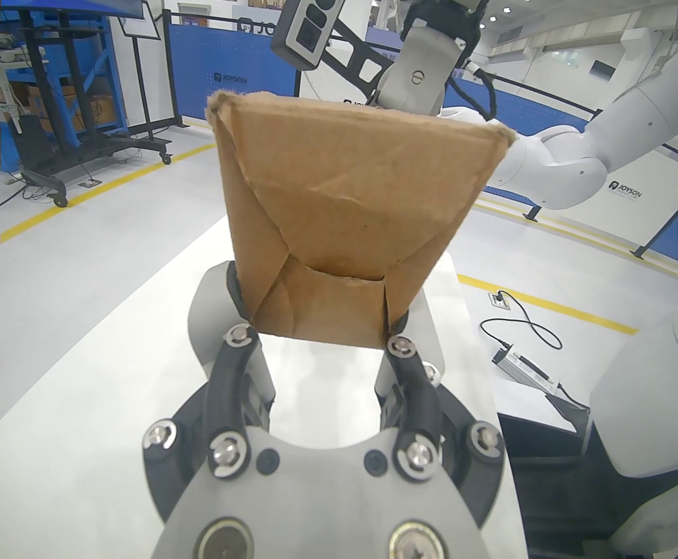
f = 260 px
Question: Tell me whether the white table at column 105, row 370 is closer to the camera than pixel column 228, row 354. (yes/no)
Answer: no

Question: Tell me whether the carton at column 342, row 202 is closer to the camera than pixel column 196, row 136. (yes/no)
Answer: yes

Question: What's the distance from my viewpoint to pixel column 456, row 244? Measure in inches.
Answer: around 80.6 in

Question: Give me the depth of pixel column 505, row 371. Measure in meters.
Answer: around 1.163 m

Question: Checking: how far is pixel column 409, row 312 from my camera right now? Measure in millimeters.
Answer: around 105 mm

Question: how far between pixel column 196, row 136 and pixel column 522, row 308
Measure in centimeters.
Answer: around 358.1 cm

